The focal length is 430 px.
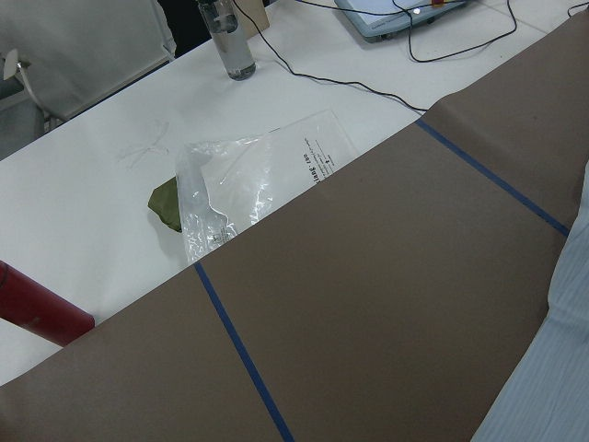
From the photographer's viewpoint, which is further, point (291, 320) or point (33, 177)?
point (33, 177)

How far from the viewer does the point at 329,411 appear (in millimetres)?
463

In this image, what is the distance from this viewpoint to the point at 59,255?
0.829 metres

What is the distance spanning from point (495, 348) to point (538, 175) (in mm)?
246

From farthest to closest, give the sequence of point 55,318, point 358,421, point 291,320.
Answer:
1. point 55,318
2. point 291,320
3. point 358,421

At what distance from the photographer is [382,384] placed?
18.30 inches

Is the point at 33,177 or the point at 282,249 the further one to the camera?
the point at 33,177

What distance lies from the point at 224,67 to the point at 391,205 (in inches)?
26.01

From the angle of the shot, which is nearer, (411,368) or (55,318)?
(411,368)

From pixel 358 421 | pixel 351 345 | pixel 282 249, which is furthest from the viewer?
pixel 282 249

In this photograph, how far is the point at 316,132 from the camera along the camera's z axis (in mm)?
851

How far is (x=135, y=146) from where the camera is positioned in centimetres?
96.1

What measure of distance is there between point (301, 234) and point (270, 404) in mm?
225

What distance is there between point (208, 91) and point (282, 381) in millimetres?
741

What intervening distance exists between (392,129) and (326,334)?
456mm

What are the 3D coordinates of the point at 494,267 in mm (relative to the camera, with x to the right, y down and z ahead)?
(237, 52, 507)

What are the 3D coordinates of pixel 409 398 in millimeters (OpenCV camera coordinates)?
(121, 184, 451)

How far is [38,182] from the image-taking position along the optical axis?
38.17 inches

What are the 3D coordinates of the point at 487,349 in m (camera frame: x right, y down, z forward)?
(0.206, 0.135, 0.459)

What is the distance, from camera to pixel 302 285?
55.4cm

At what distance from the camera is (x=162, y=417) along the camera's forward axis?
1.643ft

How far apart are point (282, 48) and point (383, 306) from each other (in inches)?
29.62

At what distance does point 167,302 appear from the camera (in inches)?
23.13
